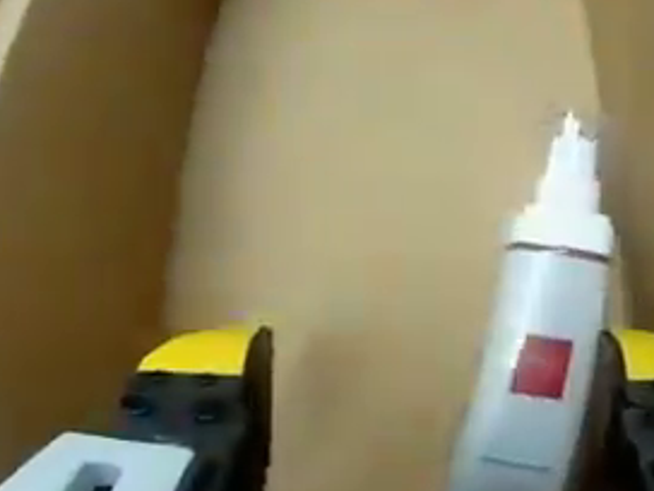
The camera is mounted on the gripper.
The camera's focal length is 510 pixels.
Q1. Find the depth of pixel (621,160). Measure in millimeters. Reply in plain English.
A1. Pixel (621,160) lies at roughly 138 millimeters from the camera.

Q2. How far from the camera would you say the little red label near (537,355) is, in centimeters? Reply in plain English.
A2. Relative to the camera, the little red label near (537,355) sits at a depth of 11.1 centimeters.

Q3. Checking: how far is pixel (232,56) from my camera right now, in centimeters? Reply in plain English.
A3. Looking through the camera, pixel (232,56) is about 18.3 centimeters away.

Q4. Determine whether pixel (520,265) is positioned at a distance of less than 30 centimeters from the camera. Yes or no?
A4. yes

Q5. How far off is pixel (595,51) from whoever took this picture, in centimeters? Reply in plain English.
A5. The distance from the camera to pixel (595,51) is 15.1 centimeters.

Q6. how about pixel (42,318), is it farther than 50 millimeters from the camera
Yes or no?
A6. yes

